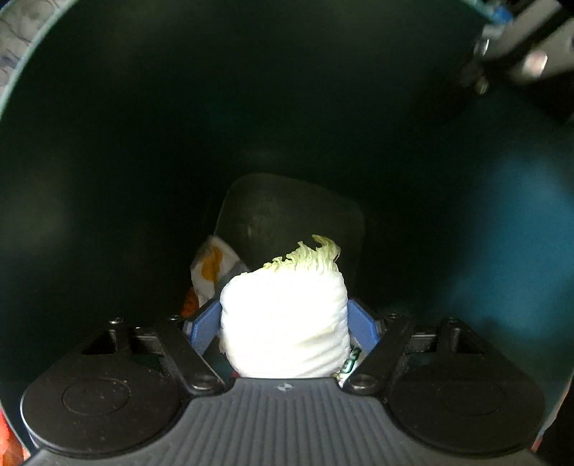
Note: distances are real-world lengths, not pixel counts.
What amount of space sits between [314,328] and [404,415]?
0.082 metres

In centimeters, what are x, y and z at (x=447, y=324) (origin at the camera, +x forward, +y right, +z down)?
(8.9, 6.5, 3.4)

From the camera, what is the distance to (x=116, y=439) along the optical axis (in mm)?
34

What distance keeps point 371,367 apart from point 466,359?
0.096 ft

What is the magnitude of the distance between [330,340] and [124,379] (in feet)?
0.328

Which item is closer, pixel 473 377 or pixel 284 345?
pixel 473 377

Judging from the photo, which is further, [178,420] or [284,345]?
[284,345]

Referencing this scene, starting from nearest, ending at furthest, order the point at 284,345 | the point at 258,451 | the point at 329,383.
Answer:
the point at 258,451
the point at 329,383
the point at 284,345

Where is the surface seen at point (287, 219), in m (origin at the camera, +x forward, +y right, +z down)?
(0.341, 0.003, -0.024)

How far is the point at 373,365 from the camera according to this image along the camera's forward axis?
66 millimetres

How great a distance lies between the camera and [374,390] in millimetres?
55

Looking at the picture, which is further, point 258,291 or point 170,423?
point 258,291

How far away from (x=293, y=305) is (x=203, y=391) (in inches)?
3.06

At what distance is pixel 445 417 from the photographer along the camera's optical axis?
0.134ft

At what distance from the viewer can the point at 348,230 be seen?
336mm

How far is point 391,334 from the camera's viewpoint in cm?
8.7

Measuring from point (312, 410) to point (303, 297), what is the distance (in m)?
0.082

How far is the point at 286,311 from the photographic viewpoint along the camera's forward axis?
128 millimetres

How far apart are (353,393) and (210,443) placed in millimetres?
35

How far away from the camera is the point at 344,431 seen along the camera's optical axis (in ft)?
0.140

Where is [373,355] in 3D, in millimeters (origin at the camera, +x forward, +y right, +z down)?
(72, 27, 35)

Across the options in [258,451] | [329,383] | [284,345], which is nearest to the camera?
[258,451]

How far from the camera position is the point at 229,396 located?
2.11 inches
